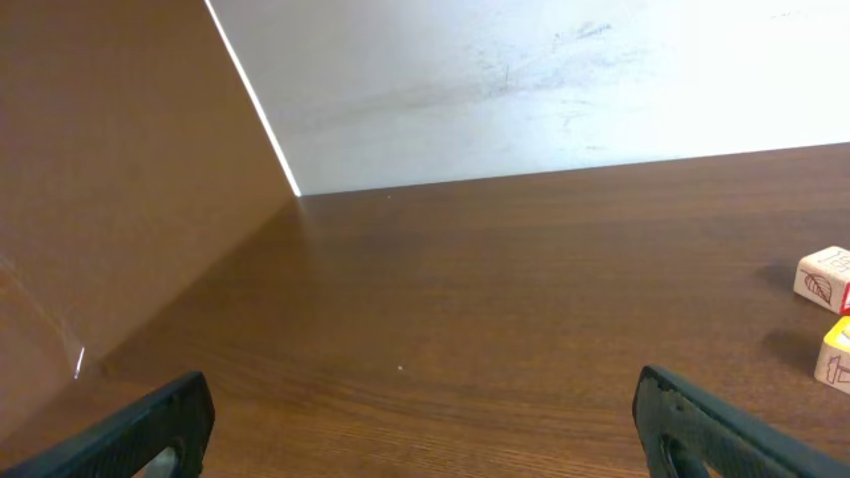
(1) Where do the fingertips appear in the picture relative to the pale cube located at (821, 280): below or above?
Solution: In the picture, the fingertips are below the pale cube located at (821, 280).
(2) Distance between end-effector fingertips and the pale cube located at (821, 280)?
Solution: 0.333 m in a straight line.
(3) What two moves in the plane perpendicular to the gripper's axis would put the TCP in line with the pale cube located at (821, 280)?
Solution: Shift 0.269 m right and 0.081 m down.
